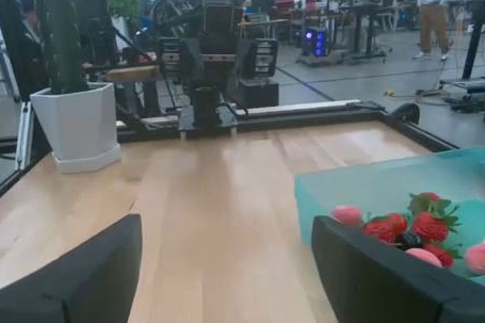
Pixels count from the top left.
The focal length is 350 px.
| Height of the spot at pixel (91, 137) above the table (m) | 0.058 |
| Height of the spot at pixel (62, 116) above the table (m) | 0.104 |
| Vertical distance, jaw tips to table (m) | 0.173 |
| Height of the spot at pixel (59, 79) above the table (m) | 0.160 |
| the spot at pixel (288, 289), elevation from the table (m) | 0.000 |
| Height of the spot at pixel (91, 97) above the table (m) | 0.126 |
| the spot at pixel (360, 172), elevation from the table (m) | 0.068 |
